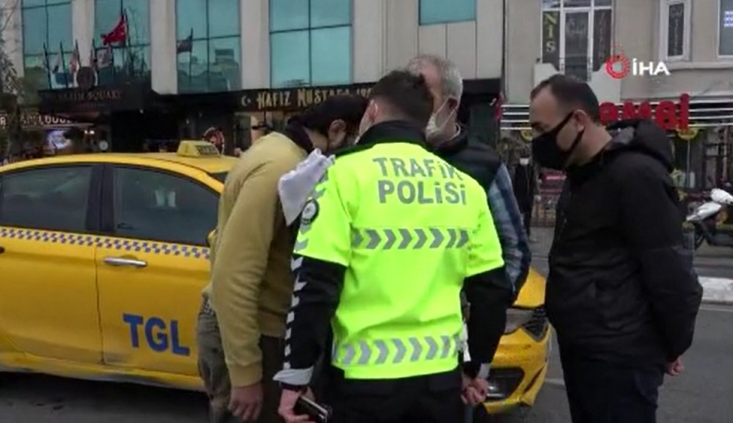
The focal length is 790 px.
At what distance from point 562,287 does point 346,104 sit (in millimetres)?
968

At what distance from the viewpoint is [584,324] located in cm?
262

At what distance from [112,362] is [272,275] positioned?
2.29m

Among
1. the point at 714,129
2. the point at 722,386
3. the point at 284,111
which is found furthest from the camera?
the point at 284,111

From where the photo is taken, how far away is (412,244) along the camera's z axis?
208cm

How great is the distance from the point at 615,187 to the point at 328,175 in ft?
3.23

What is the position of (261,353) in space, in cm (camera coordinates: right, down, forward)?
(-33, 44, 246)

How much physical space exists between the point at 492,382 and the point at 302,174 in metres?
2.23

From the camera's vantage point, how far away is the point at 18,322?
4652 millimetres

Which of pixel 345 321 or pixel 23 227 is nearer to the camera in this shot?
pixel 345 321

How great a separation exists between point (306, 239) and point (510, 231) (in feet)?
3.50

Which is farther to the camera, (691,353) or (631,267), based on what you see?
(691,353)

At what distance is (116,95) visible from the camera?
2477 centimetres

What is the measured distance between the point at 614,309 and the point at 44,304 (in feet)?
10.9

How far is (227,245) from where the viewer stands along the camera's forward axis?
2439mm

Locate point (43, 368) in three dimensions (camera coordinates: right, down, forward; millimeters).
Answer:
(-1924, 934, 4691)

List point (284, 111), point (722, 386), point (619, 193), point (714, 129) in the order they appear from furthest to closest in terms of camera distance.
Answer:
point (284, 111) → point (714, 129) → point (722, 386) → point (619, 193)

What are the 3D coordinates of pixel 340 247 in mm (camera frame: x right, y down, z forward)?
(-67, 93, 2020)

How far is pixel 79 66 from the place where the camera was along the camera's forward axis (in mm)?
25953

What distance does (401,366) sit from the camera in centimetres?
211

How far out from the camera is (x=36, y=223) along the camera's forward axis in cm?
471

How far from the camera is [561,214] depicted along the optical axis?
2.77m

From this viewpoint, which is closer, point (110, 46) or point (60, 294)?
point (60, 294)
